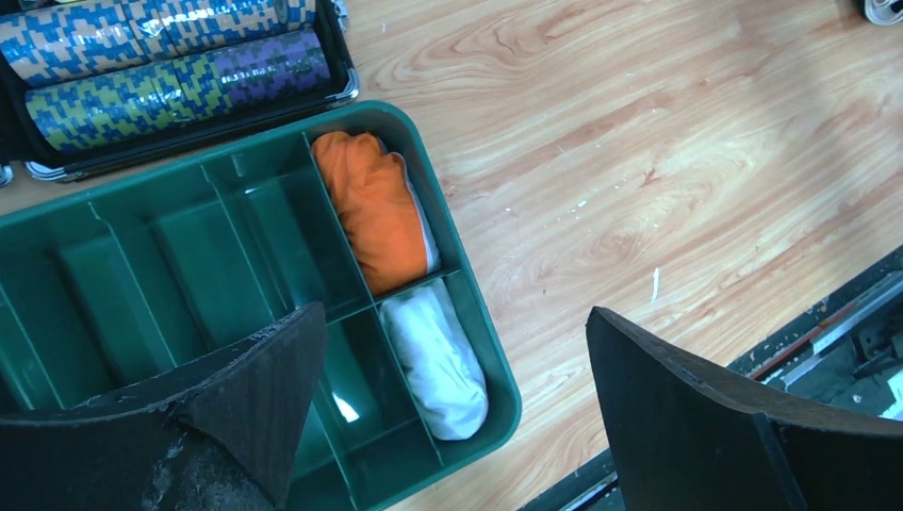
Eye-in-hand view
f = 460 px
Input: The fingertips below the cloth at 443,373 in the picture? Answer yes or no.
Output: No
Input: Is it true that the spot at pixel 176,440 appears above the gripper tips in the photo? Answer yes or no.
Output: No
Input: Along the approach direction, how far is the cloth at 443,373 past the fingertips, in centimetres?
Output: About 6.2 centimetres
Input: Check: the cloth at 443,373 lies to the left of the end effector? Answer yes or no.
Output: Yes
